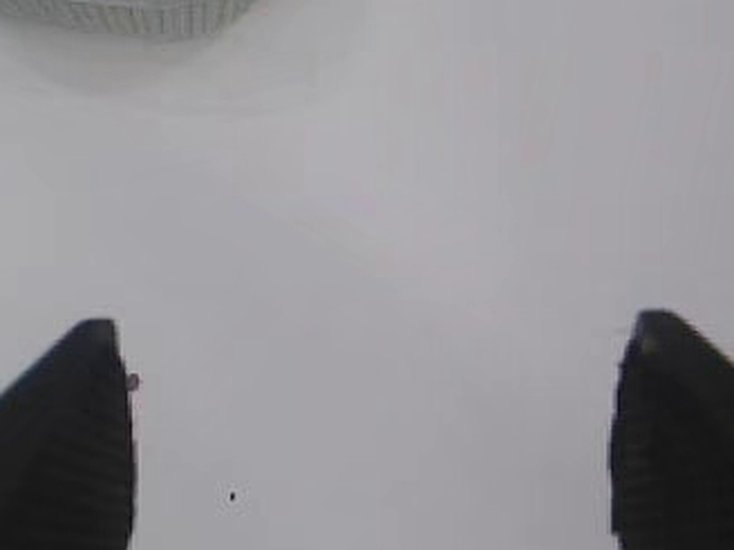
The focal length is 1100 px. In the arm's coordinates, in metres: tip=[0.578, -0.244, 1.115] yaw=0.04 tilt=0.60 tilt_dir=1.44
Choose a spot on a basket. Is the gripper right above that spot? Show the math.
Basket: at (63, 7)
Going straight down, the gripper lands at: (257, 310)
Offset right in the picture ≈ -0.074 m
Offset up in the picture ≈ 0.111 m
Picture right, in the arm's axes = (cos(yaw), sin(yaw)) = (cos(0.04), sin(0.04)) = (0.999, 0.040)
Picture up, in the arm's axes = (-sin(yaw), cos(yaw)) = (-0.040, 0.999)
Move = offset right × picture right + offset up × picture up = -0.074 × (0.999, 0.040) + 0.111 × (-0.040, 0.999) = (-0.078, 0.108) m
New position = tip + move = (0.578, -0.244) + (-0.078, 0.108) = (0.500, -0.136) m
Distance to move = √((-0.078)² + 0.108²) = 0.133 m
Lined up (within 0.02 m)? 0.133 ≥ 0.02, so no
